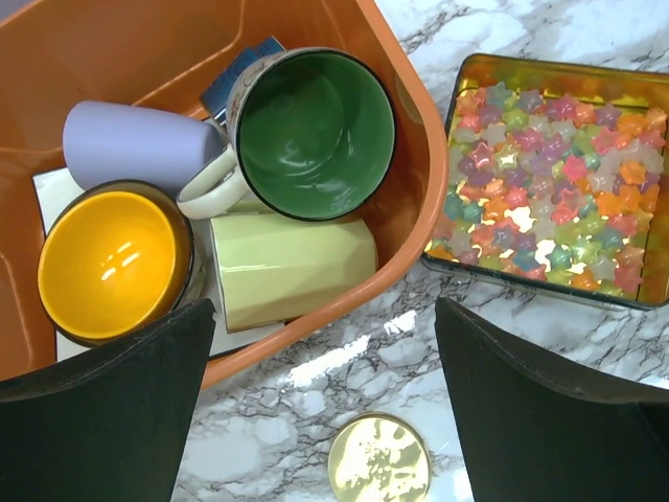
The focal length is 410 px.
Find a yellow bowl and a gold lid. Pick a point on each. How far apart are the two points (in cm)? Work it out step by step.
Yellow bowl: at (110, 263), depth ≈ 32.7 cm
Gold lid: at (378, 460), depth ≈ 33.1 cm
Difference across the image ≈ 27.0 cm
Depth difference = 33.1 - 32.7 = 0.4 cm
Distance = sqrt(difference across the image^2 + depth difference^2) = sqrt(27.0^2 + 0.4^2) = 27.0 cm
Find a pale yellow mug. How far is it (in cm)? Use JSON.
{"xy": [294, 267], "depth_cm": 26.3}
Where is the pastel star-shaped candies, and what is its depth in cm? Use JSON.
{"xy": [554, 173], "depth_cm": 33.4}
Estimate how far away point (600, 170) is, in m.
0.325
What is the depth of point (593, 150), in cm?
32.9
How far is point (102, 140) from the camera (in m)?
0.315
